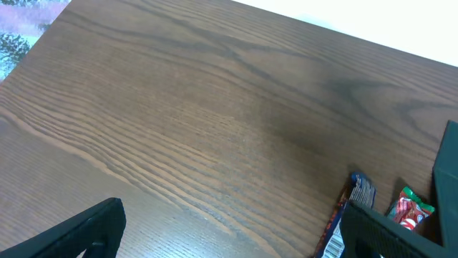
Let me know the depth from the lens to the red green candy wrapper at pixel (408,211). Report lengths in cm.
26.1
